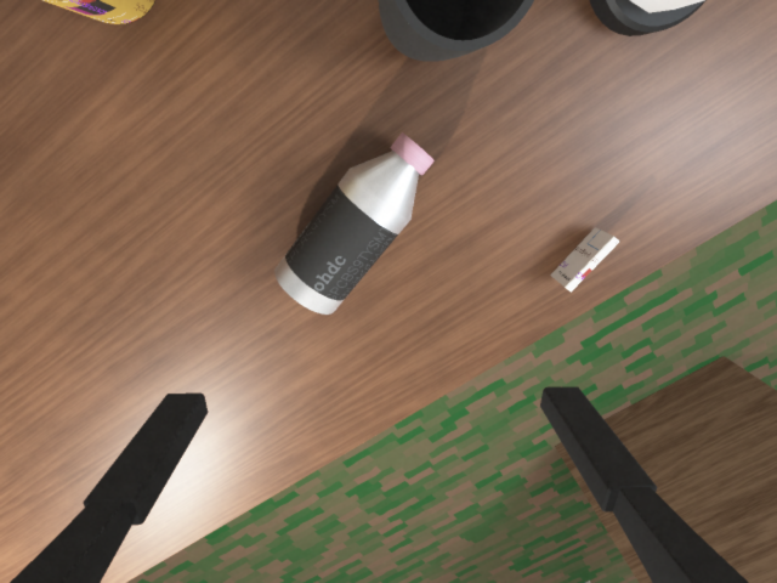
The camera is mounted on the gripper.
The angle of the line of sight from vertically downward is 26 degrees.
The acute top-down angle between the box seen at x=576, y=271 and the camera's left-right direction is 53 degrees.
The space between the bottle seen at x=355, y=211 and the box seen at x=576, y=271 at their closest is 151 millimetres.
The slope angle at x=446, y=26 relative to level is 0 degrees.
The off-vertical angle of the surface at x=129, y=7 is 0 degrees.
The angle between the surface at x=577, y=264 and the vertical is 1 degree.
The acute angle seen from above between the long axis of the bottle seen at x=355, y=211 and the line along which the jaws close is 51 degrees.
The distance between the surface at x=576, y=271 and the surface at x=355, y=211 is 201 millimetres.
